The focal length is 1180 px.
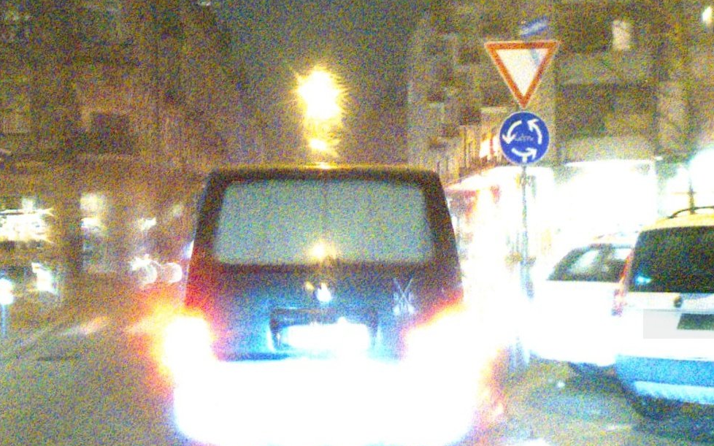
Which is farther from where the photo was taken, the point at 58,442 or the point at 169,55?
the point at 169,55

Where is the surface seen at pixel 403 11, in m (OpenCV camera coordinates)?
(0.53, -2.28, 13.39)

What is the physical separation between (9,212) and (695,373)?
135ft

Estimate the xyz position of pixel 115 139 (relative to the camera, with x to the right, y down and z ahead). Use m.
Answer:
(-9.73, -3.18, 47.41)

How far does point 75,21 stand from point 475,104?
120ft

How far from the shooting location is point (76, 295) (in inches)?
865

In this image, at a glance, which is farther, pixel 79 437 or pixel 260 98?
pixel 79 437

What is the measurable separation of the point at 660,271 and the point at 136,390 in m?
5.38

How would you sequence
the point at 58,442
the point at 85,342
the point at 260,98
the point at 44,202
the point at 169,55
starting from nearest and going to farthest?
the point at 260,98, the point at 58,442, the point at 85,342, the point at 44,202, the point at 169,55

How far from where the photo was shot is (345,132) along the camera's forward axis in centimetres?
698

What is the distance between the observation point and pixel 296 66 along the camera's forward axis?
6944mm

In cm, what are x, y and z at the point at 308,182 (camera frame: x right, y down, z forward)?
(-29, -23, 711)

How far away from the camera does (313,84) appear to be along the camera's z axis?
709 cm

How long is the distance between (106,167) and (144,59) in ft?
29.8

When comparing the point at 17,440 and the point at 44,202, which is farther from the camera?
the point at 44,202

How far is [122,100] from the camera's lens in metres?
48.0

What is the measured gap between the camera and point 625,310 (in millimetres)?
9313

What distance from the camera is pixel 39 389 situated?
11.7 metres

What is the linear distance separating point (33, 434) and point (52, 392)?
103 inches

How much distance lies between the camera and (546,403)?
10665 mm

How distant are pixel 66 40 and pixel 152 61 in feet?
40.3

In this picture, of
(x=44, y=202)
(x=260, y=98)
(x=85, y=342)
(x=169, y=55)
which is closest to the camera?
(x=260, y=98)

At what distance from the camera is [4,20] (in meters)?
46.8
